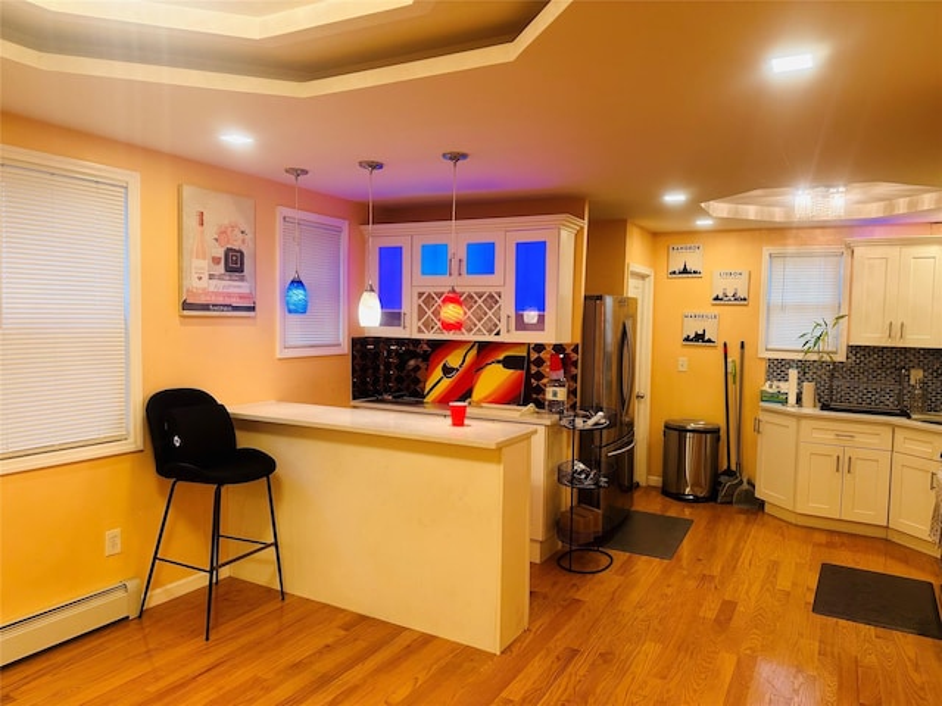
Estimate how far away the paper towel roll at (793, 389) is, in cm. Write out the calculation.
Endpoints: (793, 367), (792, 406)
Physical span ~ 31.3 cm
Span in the image = sqrt((793 - 792)**2 + (406 - 367)**2) = 39 px
Focal length ~ 630 px
Distance from the camera = focal length * physical span / span in the image = 630 * 31.3 / 39 = 505.6 cm
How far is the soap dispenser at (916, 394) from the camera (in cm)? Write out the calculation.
Endpoints: (917, 373), (916, 414)
Physical span ~ 31.6 cm
Span in the image = sqrt((917 - 916)**2 + (414 - 373)**2) = 41 px
Distance from the camera = focal length * physical span / span in the image = 630 * 31.6 / 41 = 485.6 cm
